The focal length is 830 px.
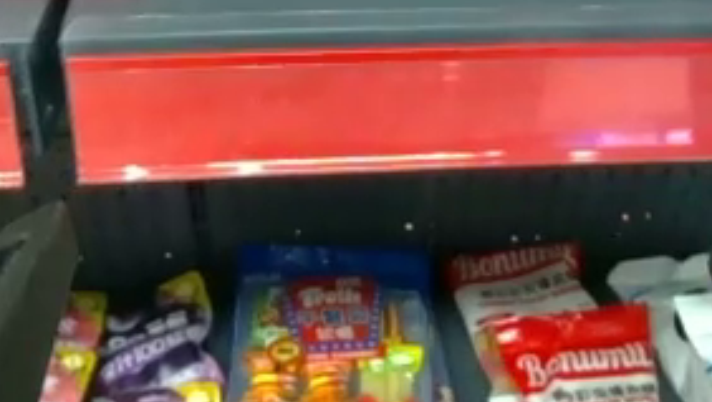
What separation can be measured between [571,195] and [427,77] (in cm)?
44.5

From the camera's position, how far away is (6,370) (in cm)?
9.8

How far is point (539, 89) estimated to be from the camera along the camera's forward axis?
0.27m

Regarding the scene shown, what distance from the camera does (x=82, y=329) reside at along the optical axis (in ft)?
2.10

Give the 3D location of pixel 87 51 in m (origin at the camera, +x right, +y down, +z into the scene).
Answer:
(-0.081, -0.045, 0.255)

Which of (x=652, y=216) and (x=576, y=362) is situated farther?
(x=652, y=216)

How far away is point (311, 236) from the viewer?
67.2 centimetres

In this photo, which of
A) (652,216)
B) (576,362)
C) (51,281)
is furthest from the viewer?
(652,216)

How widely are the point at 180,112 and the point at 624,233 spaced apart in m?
0.54

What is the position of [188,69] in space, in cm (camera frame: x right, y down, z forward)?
(-5.1, -3.9, 25.6)

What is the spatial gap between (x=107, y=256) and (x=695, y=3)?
507 millimetres

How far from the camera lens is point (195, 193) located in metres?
0.65

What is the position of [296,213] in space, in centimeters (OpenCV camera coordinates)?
(-4.6, 1.1, 65.8)

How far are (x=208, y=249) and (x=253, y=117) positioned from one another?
42.0cm

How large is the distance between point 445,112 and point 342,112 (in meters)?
0.03

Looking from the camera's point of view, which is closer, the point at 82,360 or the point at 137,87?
the point at 137,87

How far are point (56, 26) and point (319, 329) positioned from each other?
0.36m

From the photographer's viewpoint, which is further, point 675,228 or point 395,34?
point 675,228

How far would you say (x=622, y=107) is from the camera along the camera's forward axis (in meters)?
0.27

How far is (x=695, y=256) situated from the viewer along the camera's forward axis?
2.342 ft

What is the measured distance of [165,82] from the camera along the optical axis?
256 mm

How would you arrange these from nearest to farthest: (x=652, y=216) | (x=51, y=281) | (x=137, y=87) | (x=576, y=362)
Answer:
(x=51, y=281) < (x=137, y=87) < (x=576, y=362) < (x=652, y=216)

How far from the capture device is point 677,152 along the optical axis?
27.5 cm
